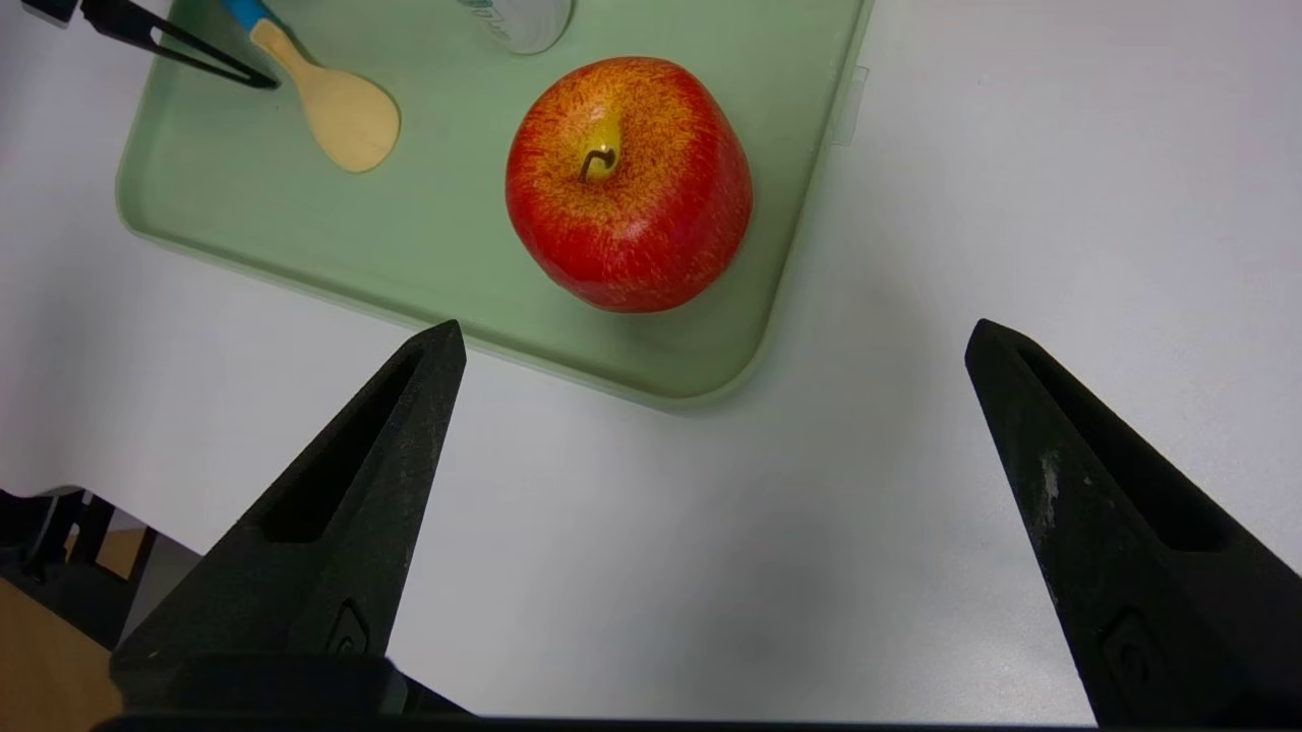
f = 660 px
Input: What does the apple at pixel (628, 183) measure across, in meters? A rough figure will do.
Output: 0.07
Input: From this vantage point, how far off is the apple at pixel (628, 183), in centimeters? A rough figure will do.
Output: 19
